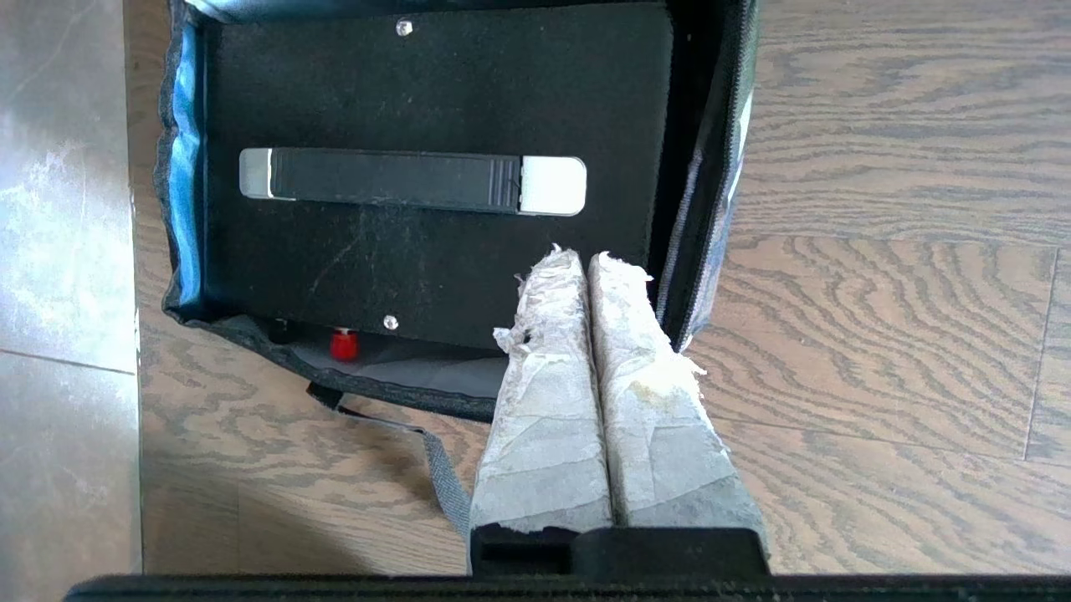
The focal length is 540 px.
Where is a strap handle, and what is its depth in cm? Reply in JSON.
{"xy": [394, 179], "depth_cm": 25.4}
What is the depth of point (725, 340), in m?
0.37
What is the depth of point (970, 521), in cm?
33.9
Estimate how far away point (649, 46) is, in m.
0.23
